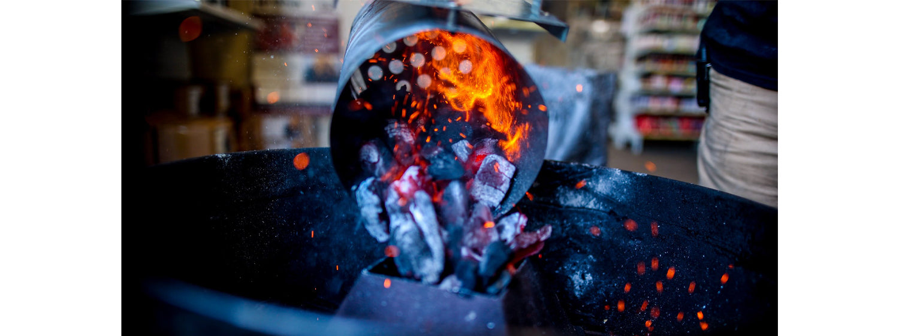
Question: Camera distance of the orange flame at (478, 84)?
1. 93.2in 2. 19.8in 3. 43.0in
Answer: 2

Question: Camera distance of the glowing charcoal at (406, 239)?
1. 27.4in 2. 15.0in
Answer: 2

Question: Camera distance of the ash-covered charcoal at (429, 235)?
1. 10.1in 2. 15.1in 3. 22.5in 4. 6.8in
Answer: 2

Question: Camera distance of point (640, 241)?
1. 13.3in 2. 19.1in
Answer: 2

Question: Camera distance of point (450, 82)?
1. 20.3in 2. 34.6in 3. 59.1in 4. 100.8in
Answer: 1

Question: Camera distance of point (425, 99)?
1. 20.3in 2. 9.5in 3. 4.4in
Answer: 1

